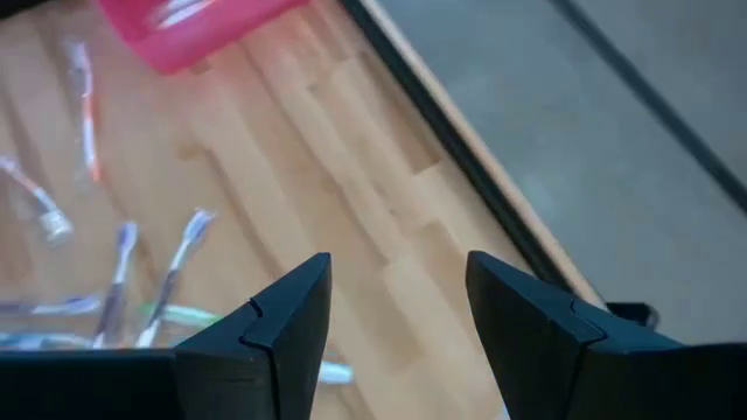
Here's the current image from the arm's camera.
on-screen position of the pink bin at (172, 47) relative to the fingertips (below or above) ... above
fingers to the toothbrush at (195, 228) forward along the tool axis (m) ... 0.275
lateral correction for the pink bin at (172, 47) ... left
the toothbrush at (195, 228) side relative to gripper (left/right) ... left
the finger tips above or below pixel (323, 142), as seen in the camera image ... below
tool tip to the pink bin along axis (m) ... 0.371
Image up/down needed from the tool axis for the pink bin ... up
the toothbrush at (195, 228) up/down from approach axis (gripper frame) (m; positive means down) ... 0.108
